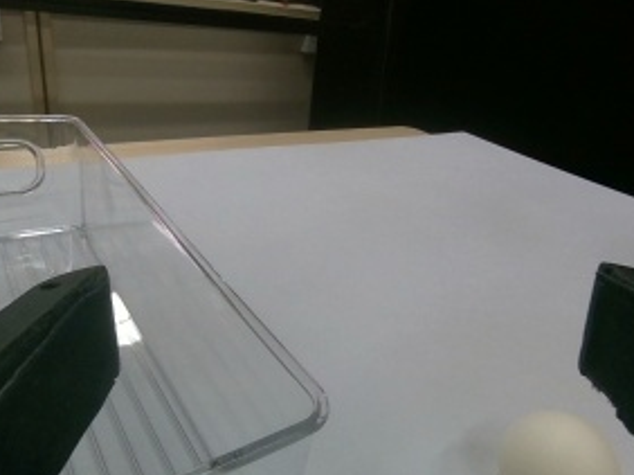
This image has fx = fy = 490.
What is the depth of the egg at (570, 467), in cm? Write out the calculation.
Physical size ~ 4.1 cm
Edge pixels: (500, 467), (619, 467)
Apparent size = 619 - 500 = 119 px
Distance = focal length * physical size / apparent size = 490 * 4.1 / 119 = 16.9 cm
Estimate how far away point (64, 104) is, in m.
1.43
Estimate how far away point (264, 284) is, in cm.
29.6
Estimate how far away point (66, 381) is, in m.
0.07
